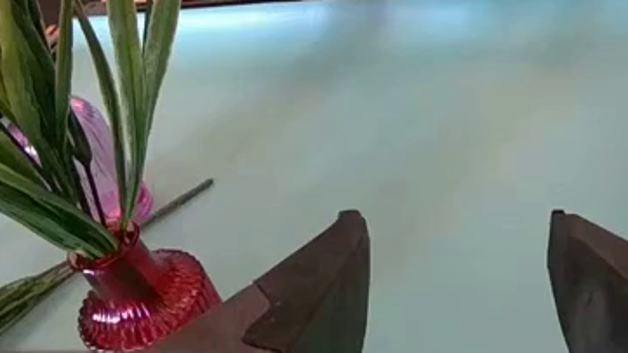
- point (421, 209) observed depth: 39.3 centimeters.
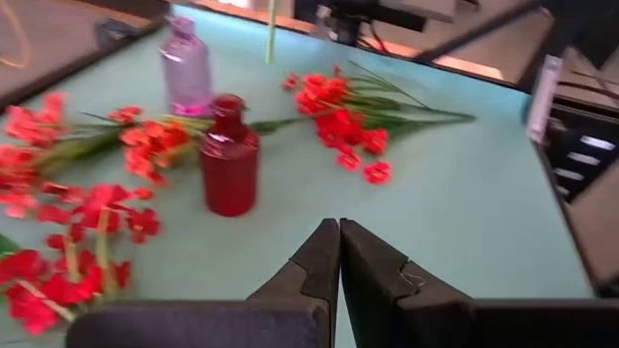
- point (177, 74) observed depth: 42.3 centimeters.
